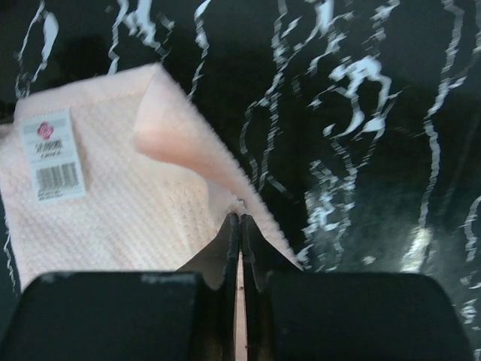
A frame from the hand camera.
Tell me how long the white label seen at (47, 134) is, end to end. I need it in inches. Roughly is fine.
2 inches.
